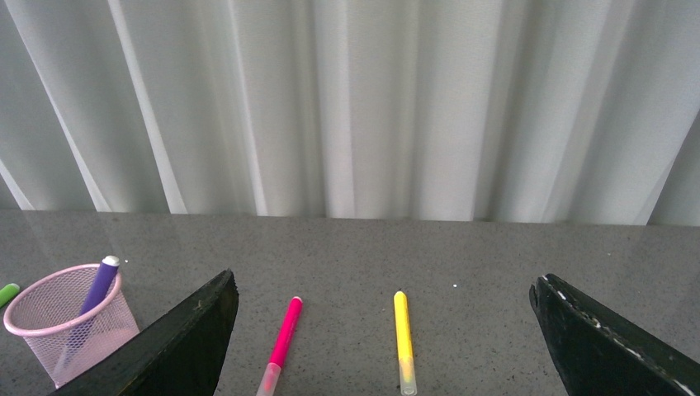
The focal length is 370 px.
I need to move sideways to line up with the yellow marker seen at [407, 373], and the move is 2 inches right.
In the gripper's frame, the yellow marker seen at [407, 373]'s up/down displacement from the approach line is 10 inches down.
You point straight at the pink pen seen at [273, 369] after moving 3 inches left and 10 inches down.
